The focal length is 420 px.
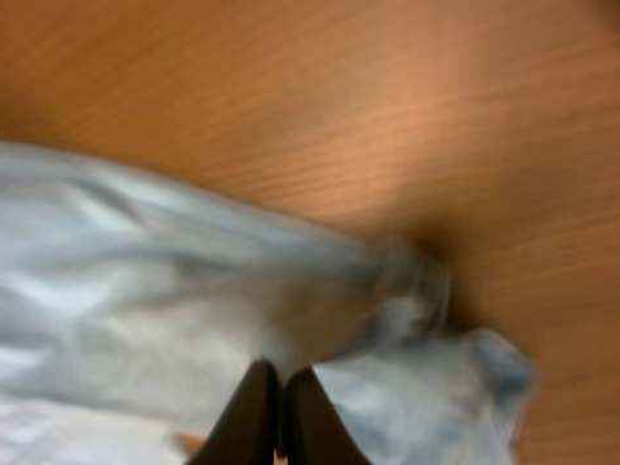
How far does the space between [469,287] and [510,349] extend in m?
0.041

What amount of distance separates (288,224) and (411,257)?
7.6cm

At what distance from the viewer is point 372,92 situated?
0.790ft

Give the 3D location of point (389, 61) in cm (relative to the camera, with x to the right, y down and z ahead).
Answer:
(4.4, -9.6, 23.7)

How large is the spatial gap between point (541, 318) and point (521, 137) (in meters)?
0.099

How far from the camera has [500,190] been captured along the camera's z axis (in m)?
0.234

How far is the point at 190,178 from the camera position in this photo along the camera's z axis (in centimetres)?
27.1

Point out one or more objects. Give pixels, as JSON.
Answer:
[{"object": "shirt", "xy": [127, 323]}]

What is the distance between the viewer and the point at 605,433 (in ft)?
0.785

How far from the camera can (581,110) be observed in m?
0.221

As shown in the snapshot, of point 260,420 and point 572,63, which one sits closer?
point 260,420

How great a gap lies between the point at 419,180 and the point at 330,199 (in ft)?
0.171

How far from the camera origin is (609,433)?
239 mm

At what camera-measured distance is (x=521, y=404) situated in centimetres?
24.5

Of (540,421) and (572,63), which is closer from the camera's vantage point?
(572,63)

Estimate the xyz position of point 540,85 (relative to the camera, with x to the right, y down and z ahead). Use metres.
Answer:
(0.118, -0.075, 0.223)

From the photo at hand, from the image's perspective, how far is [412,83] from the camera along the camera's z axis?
23.6cm

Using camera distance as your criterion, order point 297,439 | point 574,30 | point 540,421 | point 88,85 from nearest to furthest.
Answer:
point 297,439 → point 574,30 → point 540,421 → point 88,85
